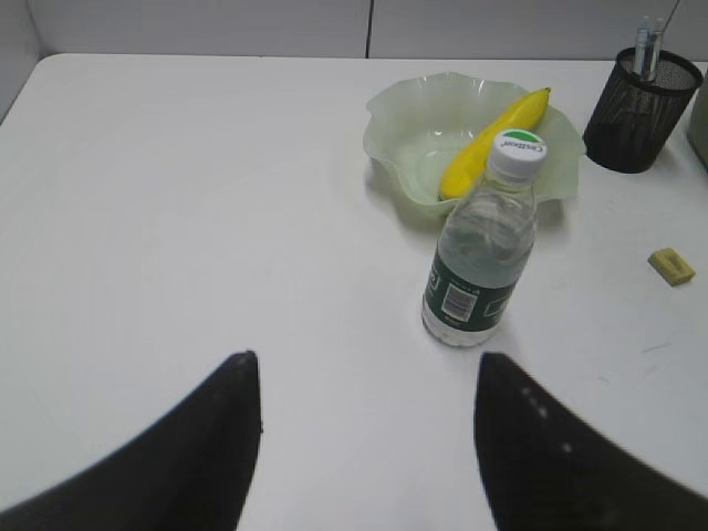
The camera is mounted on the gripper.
Prompt: Which is smaller in the real world: the bottle or the yellow eraser?
Response: The yellow eraser

Prompt: With the pen holder @ (635, 116) as the destination, does the bottle travel closer to the camera or farther from the camera?
Response: Farther

Prompt: Answer right or left: where is the bottle relative to the yellow eraser in the photo?
Response: Left

Prompt: Getting the bottle to the pen holder @ (635, 116) means moving it which way on screen, right or left?
Response: Right

